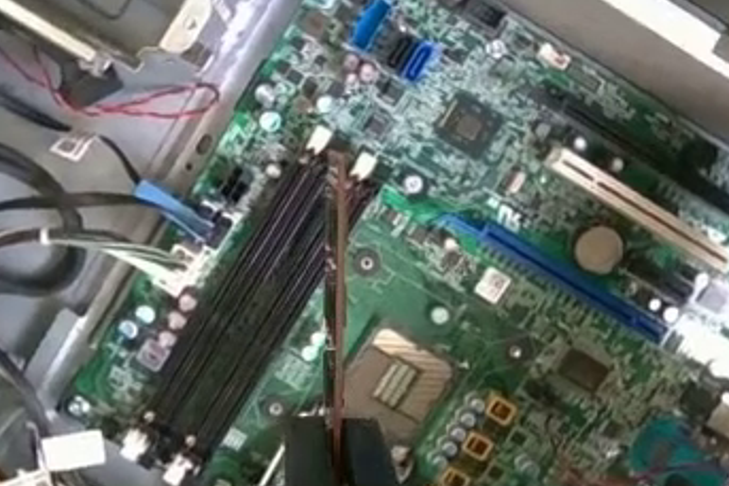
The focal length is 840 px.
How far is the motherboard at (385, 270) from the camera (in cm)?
35.3
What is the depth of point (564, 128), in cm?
35.5
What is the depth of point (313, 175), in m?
0.35
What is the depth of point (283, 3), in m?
0.36
